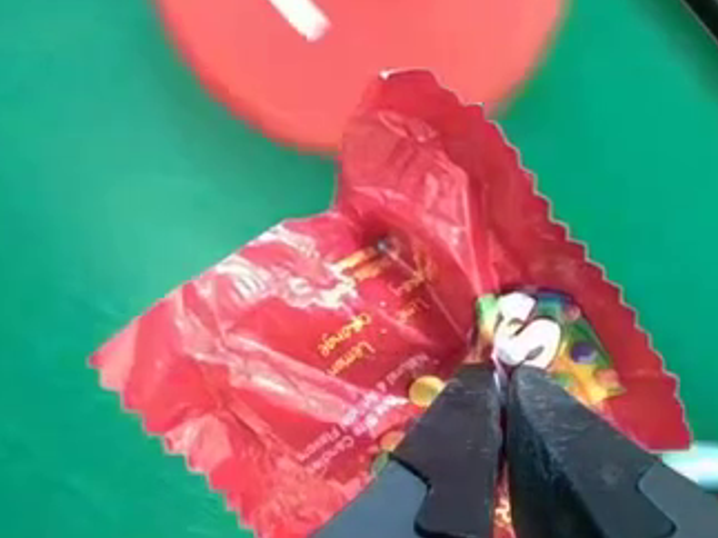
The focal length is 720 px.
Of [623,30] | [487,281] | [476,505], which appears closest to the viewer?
[476,505]

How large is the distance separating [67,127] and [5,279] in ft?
0.208

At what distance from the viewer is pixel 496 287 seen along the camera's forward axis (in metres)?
0.109

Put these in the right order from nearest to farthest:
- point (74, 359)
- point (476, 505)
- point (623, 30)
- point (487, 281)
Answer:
point (476, 505)
point (487, 281)
point (623, 30)
point (74, 359)

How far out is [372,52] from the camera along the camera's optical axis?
0.250m

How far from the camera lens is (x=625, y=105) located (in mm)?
271

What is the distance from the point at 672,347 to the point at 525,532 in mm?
215

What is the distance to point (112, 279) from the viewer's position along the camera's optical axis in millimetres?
293

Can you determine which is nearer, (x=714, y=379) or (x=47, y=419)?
(x=714, y=379)

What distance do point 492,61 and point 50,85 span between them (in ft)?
0.550

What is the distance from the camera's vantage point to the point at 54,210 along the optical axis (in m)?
0.293

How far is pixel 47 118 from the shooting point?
0.291m

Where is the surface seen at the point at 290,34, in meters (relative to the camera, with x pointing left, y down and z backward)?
(0.022, -0.080, -0.253)

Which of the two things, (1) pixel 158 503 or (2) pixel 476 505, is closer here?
(2) pixel 476 505

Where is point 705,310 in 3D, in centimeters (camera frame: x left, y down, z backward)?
(-13.8, 1.6, -27.2)

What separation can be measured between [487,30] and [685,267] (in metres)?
0.120

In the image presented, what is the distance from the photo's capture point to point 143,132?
28.8 cm

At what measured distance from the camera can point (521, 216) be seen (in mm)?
110

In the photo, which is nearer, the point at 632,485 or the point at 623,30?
the point at 632,485

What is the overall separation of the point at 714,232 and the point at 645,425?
0.185 meters

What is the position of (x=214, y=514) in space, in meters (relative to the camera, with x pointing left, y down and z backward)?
(0.057, 0.098, -0.295)

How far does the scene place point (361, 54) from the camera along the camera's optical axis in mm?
250

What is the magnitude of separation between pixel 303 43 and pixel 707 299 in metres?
0.181
